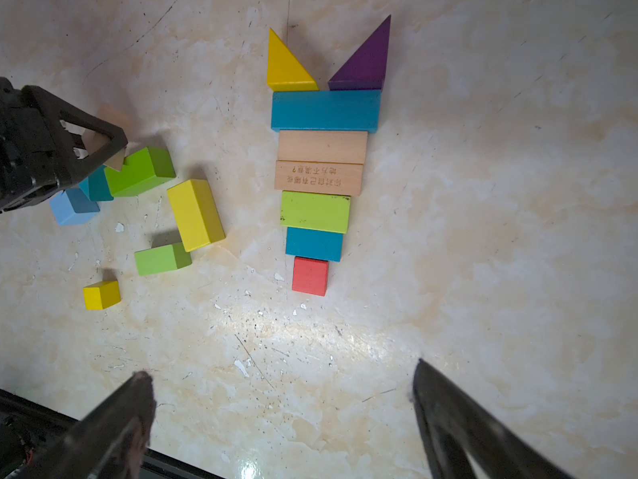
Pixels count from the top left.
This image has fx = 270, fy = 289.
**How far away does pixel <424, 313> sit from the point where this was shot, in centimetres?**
24.9 centimetres.

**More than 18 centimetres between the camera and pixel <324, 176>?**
Yes.

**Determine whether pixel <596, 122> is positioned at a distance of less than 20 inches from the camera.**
Yes.

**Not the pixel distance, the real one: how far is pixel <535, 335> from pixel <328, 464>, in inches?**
8.6 inches.

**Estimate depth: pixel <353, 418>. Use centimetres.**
27.2 centimetres.

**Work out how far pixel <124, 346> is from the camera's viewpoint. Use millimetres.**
310 millimetres.

